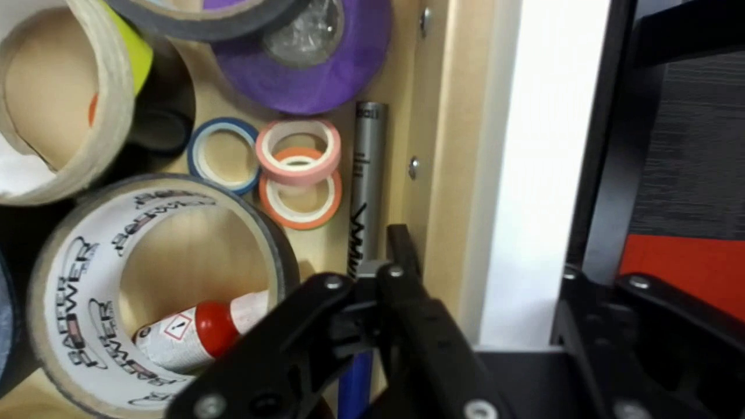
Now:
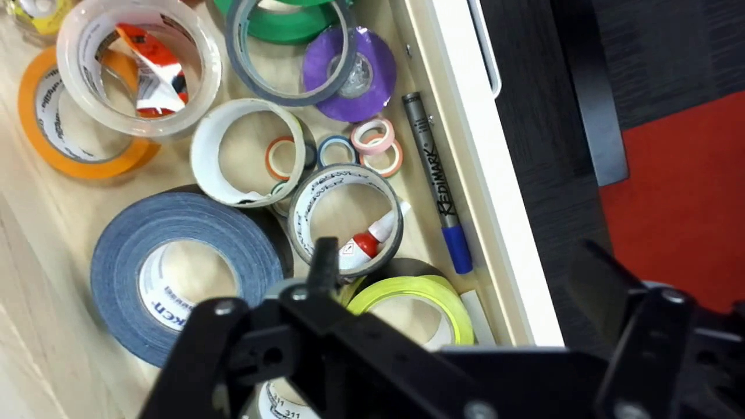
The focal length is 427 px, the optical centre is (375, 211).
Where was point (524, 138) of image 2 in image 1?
hidden
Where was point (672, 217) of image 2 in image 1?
hidden
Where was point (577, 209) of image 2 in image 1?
hidden
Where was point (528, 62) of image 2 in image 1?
hidden
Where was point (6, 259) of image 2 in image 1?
out of view
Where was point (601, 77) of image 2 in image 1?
[634, 169]
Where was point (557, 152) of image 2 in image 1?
hidden
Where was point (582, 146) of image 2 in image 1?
[579, 232]
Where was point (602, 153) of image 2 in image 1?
[599, 250]
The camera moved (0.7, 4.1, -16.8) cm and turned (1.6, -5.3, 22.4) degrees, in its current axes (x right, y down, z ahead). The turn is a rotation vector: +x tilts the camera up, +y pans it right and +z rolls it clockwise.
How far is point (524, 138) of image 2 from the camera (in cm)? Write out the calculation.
Match in image 1: hidden, so can't triangulate
Depth by eye ≈ 107.2 cm
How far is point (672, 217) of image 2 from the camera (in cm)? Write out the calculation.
Match in image 1: hidden, so can't triangulate
Depth by eye ≈ 110.5 cm
